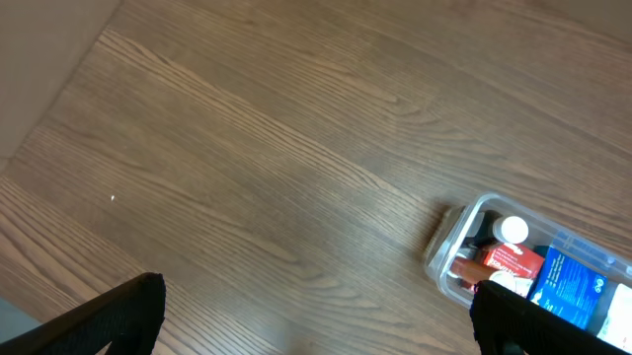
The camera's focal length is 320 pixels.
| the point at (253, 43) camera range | 20 in |
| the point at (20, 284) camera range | 18 in |
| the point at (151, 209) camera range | 19 in |
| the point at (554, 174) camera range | 19 in |
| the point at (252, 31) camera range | 20 in |
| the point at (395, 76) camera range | 19 in |
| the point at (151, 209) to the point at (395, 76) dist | 17 in |
